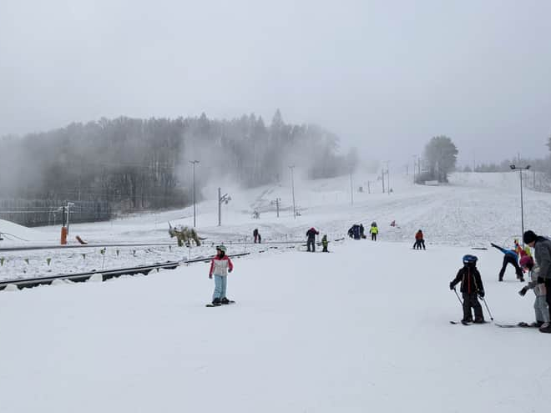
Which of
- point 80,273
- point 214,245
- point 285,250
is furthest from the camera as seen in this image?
point 214,245

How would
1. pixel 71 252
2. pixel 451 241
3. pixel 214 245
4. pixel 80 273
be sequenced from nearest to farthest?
pixel 80 273 < pixel 71 252 < pixel 214 245 < pixel 451 241

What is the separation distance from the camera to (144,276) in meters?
16.5

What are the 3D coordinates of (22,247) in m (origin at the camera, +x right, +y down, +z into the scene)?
(-16.69, 2.70, 26.68)

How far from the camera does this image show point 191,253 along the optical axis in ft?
95.5

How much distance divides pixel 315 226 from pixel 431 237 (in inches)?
637

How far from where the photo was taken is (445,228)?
52687 mm

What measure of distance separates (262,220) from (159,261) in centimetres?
4308

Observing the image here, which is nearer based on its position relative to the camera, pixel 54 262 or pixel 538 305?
pixel 538 305

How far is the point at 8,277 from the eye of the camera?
16807 mm

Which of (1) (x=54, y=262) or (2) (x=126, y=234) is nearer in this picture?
(1) (x=54, y=262)

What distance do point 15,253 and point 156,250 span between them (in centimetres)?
865

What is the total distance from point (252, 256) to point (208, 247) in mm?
9304

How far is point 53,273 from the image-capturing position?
60.6 feet

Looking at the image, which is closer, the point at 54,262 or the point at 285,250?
the point at 54,262

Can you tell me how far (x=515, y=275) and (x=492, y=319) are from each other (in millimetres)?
9777

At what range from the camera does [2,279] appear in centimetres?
1522

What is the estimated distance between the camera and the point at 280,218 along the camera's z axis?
70.3 meters

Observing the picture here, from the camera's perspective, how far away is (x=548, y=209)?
58.1m

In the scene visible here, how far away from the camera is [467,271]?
8.31 meters

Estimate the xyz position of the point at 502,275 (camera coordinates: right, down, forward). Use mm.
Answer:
(7834, 2403, 14629)

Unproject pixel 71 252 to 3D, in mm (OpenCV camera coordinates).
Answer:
(-12722, 2861, 25333)

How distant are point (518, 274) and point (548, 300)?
8113mm
